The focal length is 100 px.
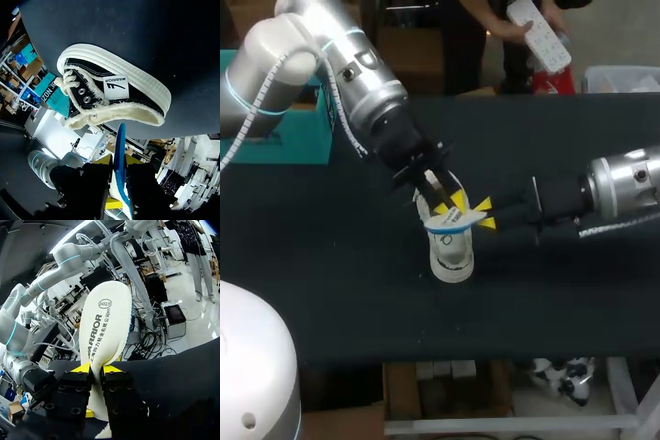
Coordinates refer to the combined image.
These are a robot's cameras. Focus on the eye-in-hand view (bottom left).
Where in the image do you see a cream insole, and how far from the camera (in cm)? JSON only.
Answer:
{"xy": [103, 320], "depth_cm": 10.5}

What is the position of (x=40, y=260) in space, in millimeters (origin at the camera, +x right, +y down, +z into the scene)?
(-3079, -3267, 2686)

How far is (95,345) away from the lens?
0.105 metres

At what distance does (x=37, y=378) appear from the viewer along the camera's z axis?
0.479ft

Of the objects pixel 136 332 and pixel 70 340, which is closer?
pixel 136 332

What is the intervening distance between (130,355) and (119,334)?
1063mm

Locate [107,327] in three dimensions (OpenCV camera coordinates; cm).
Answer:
(-0.2, -0.2, 10.2)

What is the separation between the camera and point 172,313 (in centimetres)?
86.1

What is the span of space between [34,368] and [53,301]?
5.349 feet

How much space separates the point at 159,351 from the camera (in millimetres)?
921

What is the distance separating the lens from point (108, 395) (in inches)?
2.41

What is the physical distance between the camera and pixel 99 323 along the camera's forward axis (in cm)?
10.6

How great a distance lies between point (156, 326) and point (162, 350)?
0.317m

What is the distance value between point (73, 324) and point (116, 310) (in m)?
2.416

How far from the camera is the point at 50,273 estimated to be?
0.332 metres

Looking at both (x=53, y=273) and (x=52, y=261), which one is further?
(x=52, y=261)

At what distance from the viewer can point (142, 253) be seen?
644 mm
